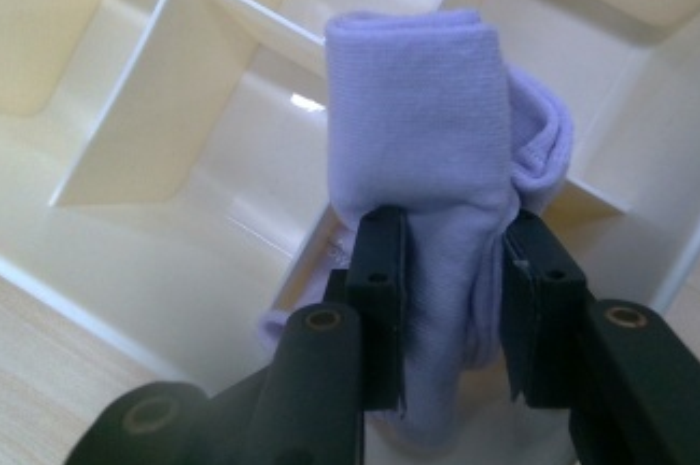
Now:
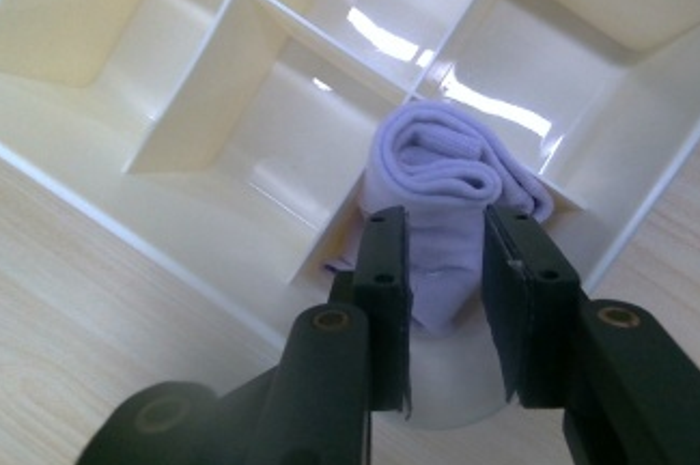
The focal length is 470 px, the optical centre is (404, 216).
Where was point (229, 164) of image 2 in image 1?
[197, 193]
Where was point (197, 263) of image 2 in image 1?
[126, 314]
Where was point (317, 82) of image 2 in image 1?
[297, 97]
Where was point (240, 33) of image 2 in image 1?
[191, 33]
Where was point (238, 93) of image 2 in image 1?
[200, 109]
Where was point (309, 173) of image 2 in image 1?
[289, 196]
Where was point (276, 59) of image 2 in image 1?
[245, 69]
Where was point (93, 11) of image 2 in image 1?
[31, 27]
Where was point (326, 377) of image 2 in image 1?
on the gripper
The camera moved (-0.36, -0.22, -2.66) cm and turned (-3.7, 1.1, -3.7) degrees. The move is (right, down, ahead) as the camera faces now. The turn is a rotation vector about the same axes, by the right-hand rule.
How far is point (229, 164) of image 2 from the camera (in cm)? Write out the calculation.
Same point in image 1: (197, 193)
Lens distortion: small
Corrected for the turn = (197, 193) rotated by (3.7, -1.1, 3.7) degrees = (188, 148)
Disparity in x = 188 − 229 = -41 px
Pixels from centre = 188 − 404 = -216 px
Depth = (focal length × move right − pixels from centre × move ahead) / disparity = (470 × (-0.36) − (-216) × (-2.66)) / (-41) = (-169.2 − 574.56) / (-41) = -743.76 / (-41) = 18.1 cm
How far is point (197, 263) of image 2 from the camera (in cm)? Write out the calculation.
Same point in image 1: (126, 314)
Lens distortion: small
Corrected for the turn = (126, 314) rotated by (3.7, -1.1, 3.7) degrees = (112, 265)
Disparity in x = 112 − 197 = -85 px
Pixels from centre = 112 − 404 = -292 px
Depth = (focal length × move right − pixels from centre × move ahead) / disparity = (470 × (-0.36) − (-292) × (-2.66)) / (-85) = (-169.2 − 776.72) / (-85) = -945.92 / (-85) = 11.1 cm
